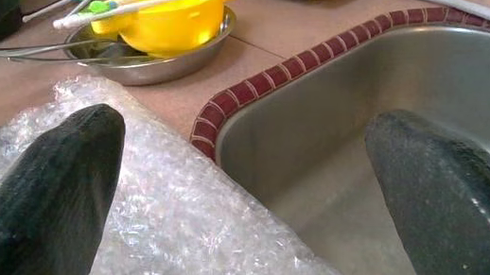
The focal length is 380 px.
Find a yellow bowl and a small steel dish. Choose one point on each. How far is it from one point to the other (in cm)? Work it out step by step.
Yellow bowl: pixel (169, 29), depth ~ 32.5 cm
Small steel dish: pixel (148, 70), depth ~ 30.9 cm
Gap across the image ~ 3.9 cm
Depth gap = 32.5 - 30.9 = 1.6 cm
Straight-line distance = sqrt(gap across the image**2 + depth gap**2) = sqrt(3.9**2 + 1.6**2) = 4.2 cm
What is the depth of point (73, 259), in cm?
6.8
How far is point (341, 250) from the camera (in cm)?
35.2
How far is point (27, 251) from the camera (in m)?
0.056
